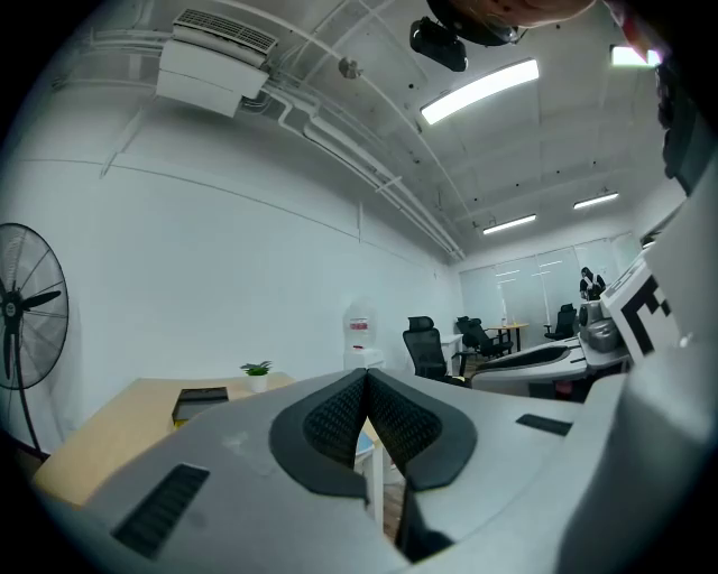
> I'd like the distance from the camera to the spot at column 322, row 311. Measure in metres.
1.472 metres or so.
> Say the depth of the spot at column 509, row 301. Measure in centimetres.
Approximately 353.2 centimetres.
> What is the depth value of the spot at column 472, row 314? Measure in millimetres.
About 4111 millimetres.
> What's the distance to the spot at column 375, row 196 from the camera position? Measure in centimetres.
Close to 251.8 centimetres.
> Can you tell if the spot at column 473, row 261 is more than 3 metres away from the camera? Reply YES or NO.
YES.
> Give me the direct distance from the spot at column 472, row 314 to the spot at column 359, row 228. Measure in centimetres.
Roughly 397.3 centimetres in a straight line.
